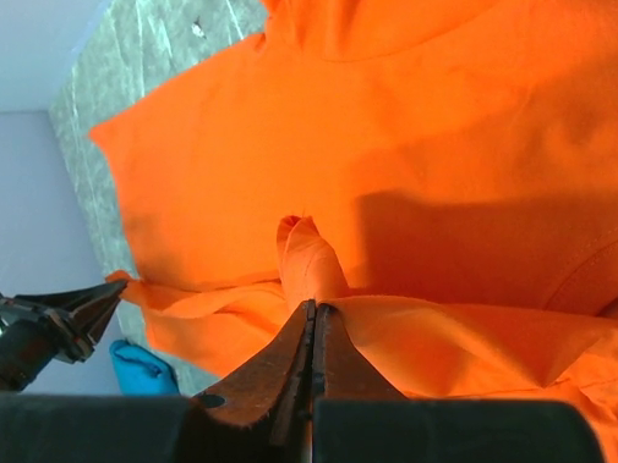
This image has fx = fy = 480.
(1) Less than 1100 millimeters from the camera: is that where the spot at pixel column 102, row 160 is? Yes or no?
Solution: Yes.
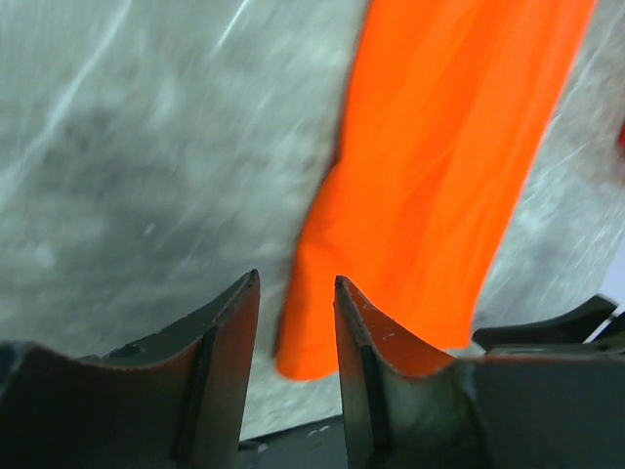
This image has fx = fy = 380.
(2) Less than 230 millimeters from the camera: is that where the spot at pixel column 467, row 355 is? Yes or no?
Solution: No.
